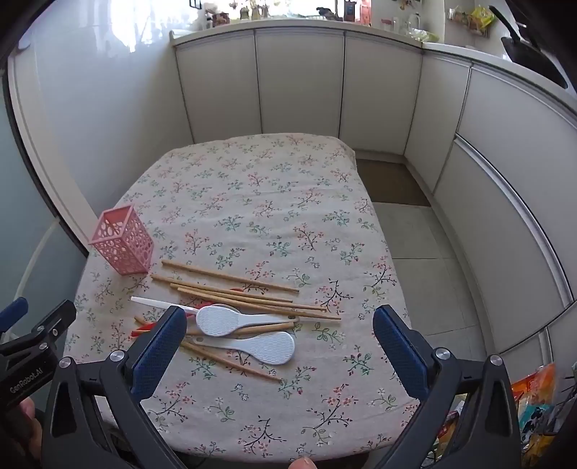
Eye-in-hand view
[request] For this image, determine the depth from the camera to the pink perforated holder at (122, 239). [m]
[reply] 0.269m
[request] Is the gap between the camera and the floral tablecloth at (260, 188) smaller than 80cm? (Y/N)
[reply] Y
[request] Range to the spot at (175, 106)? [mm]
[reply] 855mm
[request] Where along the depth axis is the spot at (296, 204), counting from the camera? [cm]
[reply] 44.2cm
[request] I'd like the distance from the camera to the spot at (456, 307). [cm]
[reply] 58.1cm
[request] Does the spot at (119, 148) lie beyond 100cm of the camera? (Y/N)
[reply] N
